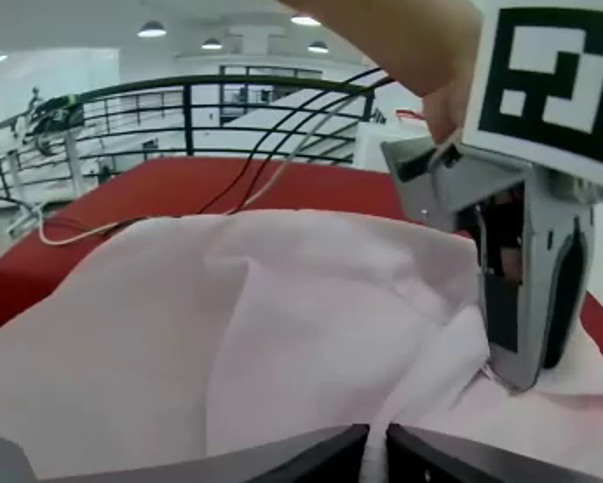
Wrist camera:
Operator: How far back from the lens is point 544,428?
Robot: Approximately 3.3 inches.
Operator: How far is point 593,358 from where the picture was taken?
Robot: It's about 3.9 inches away.
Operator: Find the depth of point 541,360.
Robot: It's 3.6 inches away.
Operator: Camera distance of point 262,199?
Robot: It's about 15.3 inches away.
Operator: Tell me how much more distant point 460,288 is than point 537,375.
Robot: About 3.2 inches further away.
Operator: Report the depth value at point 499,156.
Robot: Point 499,156 sits about 3.2 inches away.
